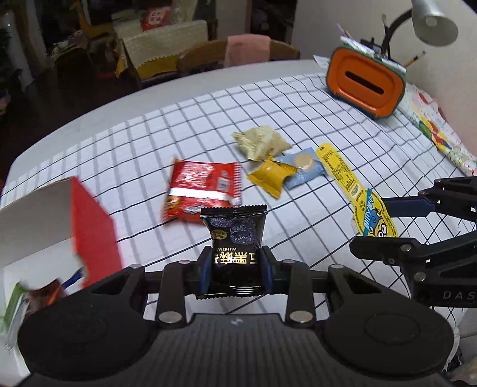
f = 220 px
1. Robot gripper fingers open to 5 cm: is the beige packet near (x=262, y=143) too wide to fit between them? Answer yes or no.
Yes.
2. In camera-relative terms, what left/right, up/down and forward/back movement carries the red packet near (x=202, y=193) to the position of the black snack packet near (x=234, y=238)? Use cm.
4.1 cm to the right; 3.3 cm down; 13.1 cm back.
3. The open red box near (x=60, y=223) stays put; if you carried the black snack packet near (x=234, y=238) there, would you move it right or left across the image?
Left.
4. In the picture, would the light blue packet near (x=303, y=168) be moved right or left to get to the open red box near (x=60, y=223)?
Left.
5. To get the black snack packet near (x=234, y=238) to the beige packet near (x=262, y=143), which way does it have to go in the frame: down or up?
Up.
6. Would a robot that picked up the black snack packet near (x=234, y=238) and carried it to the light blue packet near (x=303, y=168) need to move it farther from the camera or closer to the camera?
Farther.
